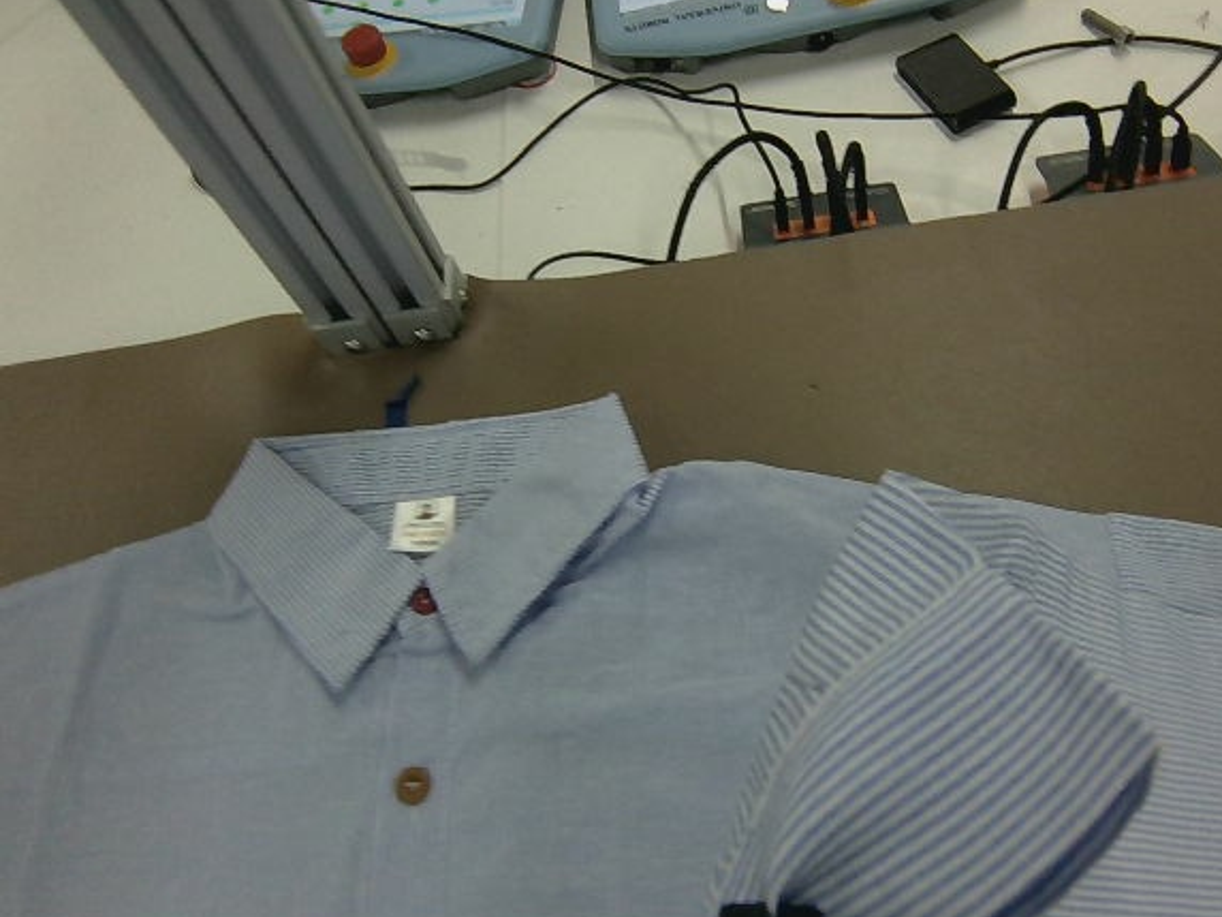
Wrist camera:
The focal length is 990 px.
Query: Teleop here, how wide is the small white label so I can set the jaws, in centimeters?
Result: 2.5 centimeters.
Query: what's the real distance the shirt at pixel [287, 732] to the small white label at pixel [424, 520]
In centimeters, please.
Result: 9.5 centimeters.
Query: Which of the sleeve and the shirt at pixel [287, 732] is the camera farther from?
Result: The shirt.
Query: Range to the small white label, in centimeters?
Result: 41.0 centimeters.
